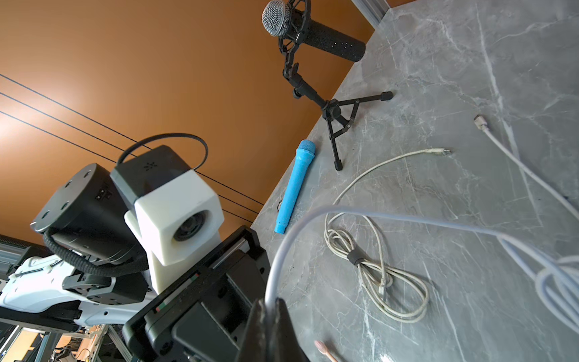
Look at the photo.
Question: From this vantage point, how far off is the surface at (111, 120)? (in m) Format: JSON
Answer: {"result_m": 0.519}

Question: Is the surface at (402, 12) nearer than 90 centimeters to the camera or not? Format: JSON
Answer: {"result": true}

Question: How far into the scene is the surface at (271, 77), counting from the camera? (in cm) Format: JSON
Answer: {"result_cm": 62.8}

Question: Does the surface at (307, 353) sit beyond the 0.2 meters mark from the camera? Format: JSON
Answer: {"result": true}

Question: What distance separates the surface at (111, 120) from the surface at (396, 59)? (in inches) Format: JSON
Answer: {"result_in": 26.8}

